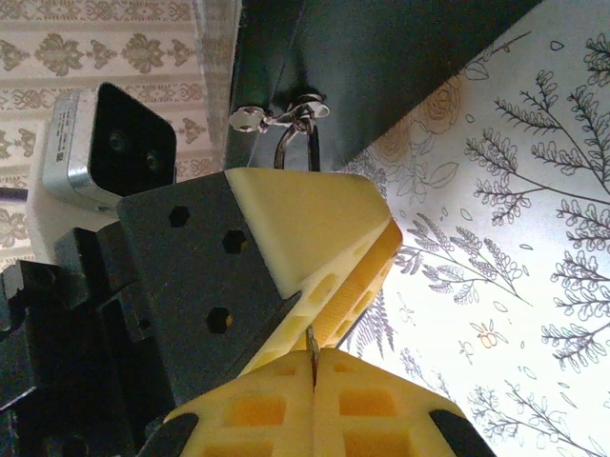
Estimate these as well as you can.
How far back from the lens is the point at x=533, y=98?
Answer:
The point at x=533, y=98 sits 112mm from the camera.
what's the gap in depth from the point at x=553, y=443 to the point at x=8, y=156
Answer:
The camera's distance to the point at x=8, y=156 is greater than its distance to the point at x=553, y=443 by 510mm.
Which is the more distant of the point at x=538, y=193 and the point at x=377, y=332?
Answer:
From the camera's viewpoint, the farther of the point at x=538, y=193 and the point at x=377, y=332 is the point at x=377, y=332.
Which has the lower depth value, the point at x=497, y=405 or the point at x=231, y=97?
Answer:
From the camera's viewpoint, the closer of the point at x=497, y=405 and the point at x=231, y=97 is the point at x=231, y=97.
What's the spatial distance between the point at x=553, y=443 and the point at x=377, y=332?
Answer:
The vector from the point at x=553, y=443 to the point at x=377, y=332 has a length of 127mm.
